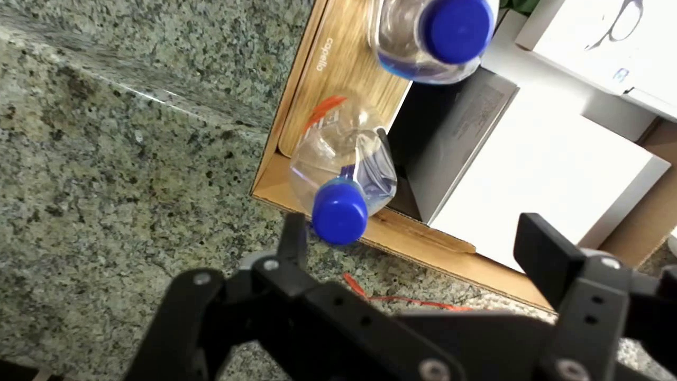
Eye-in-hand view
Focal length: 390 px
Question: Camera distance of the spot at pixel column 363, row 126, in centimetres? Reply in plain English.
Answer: Close to 26.2 centimetres.

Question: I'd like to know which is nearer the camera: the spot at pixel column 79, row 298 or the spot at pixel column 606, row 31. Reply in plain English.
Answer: The nearer one is the spot at pixel column 606, row 31.

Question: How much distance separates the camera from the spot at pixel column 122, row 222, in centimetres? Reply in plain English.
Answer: 47.9 centimetres.

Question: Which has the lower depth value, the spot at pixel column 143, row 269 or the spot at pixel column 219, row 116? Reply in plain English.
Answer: The spot at pixel column 219, row 116, it seems.

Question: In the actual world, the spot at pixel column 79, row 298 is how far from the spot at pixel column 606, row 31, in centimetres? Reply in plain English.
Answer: Estimated: 65.8 centimetres.

